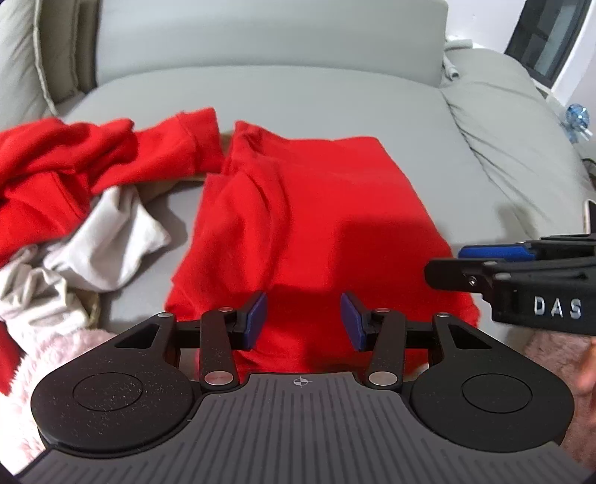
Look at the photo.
Q: what depth is the red shirt located at 317,209 at
(Unit: mm) Just the number.
A: 244
Q: From the camera, how far is pixel 397,426? (Unit: mm) Just the number.
A: 45
Q: distance from camera to pixel 296,331? (Unit: mm) Just the number.
A: 182
Q: Estimate the distance from the camera to pixel 206,244. (Unit: mm) Just the number.
A: 191
